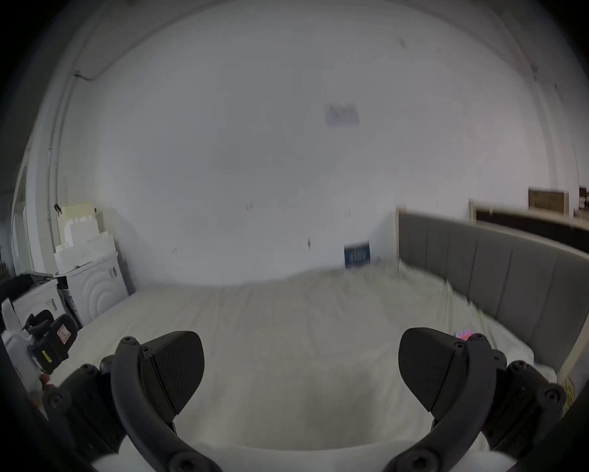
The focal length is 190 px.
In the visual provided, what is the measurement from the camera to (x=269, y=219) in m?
1.163

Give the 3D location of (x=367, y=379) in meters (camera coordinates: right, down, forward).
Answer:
(0.182, 0.366, 0.364)

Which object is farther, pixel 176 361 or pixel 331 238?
pixel 331 238

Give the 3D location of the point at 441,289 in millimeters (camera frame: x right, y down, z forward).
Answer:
(599, 219, 594)

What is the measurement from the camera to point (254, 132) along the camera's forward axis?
1.063 m

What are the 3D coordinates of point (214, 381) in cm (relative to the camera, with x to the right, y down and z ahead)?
(-24.0, 41.9, 41.0)

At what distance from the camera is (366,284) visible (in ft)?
2.809

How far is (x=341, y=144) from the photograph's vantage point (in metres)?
1.070

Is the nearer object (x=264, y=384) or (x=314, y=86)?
(x=264, y=384)

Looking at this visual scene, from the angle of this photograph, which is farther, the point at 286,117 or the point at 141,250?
the point at 141,250

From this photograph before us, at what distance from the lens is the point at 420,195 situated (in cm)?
111.4

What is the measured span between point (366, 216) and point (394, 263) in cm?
34.1

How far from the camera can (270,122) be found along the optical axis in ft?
3.442

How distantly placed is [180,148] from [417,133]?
66.17 inches

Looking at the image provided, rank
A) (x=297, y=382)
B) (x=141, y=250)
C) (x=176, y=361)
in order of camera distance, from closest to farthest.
(x=176, y=361) → (x=297, y=382) → (x=141, y=250)

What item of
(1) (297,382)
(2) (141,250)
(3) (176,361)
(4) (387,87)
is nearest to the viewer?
(3) (176,361)

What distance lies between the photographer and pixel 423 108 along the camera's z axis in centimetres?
98.0

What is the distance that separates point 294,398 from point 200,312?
0.669 m

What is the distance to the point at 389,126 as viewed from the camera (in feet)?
3.382

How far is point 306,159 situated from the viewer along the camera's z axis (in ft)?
3.591

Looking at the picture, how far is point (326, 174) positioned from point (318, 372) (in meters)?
1.024

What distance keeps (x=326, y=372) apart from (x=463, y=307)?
0.518 meters

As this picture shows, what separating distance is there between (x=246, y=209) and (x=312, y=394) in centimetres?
103.0
